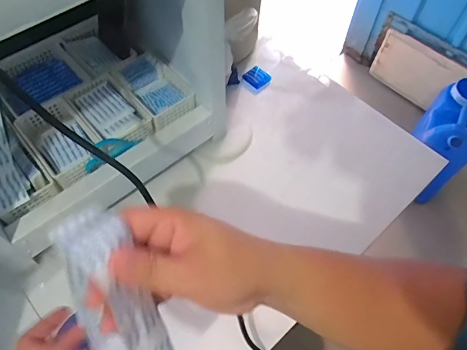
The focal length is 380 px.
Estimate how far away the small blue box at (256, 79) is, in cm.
68.0
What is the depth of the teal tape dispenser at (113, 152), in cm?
50.4
